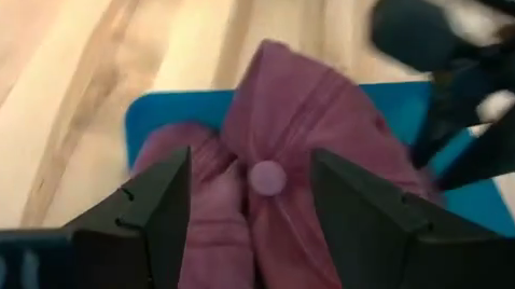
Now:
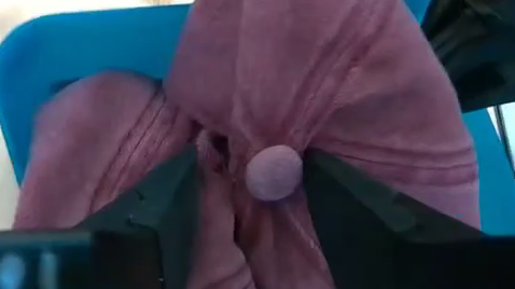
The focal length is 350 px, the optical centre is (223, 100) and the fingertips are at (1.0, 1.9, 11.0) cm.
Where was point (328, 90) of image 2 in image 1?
[302, 133]
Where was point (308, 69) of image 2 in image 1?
[289, 120]
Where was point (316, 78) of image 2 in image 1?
[294, 125]
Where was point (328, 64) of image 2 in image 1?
[301, 118]
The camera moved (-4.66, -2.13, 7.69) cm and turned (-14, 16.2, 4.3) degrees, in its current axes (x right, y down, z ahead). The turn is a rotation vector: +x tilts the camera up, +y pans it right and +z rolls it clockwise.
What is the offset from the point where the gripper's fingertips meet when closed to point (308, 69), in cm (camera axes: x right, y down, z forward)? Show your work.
Same point in image 1: (289, 120)
Lens distortion: small
With the camera's turn undone = (289, 120) rotated by (14, -16.2, -4.3) degrees = (187, 32)
Parallax in x = 187 - 308 = -121 px
Pixels from centre = 187 - 223 = -36 px
Depth = (focal length * move right - pixels from centre * move ahead) / parallax = (350 * (-4.66) - (-36) * 7.69) / (-121) = (-1631 - (-276.84)) / (-121) = -1354.16 / (-121) = 11.2 cm
Right of the camera = (x - centre x) * depth / focal length = (308 - 223) * 11.2 / 350 = 2.7 cm
Down from the camera = (y - centre y) * depth / focal length = (69 - 100) * 11.2 / 350 = -1.0 cm
Offset = (right, down, depth) - fingertips = (2.7, -1.0, 11.2) - (1.0, 1.9, 11.0) = (1.7, -2.9, 0.2) cm
Would the fingertips close on that exact spot? no
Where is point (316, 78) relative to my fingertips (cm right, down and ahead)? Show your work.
Same point in image 1: (294, 125)
Lens distortion: small
With the camera's turn undone = (294, 125) rotated by (14, -16.2, -4.3) degrees = (192, 37)
Parallax in x = 192 - 316 = -124 px
Pixels from centre = 192 - 223 = -31 px
Depth = (focal length * move right - pixels from centre * move ahead) / parallax = (350 * (-4.66) - (-31) * 7.69) / (-124) = (-1631 - (-238.39)) / (-124) = -1392.61 / (-124) = 11.2 cm
Right of the camera = (x - centre x) * depth / focal length = (316 - 223) * 11.2 / 350 = 3.0 cm
Down from the camera = (y - centre y) * depth / focal length = (78 - 100) * 11.2 / 350 = -0.7 cm
Offset = (right, down, depth) - fingertips = (3.0, -0.7, 11.2) - (1.0, 1.9, 11.0) = (2.0, -2.6, 0.2) cm
Would the fingertips close on that exact spot? no
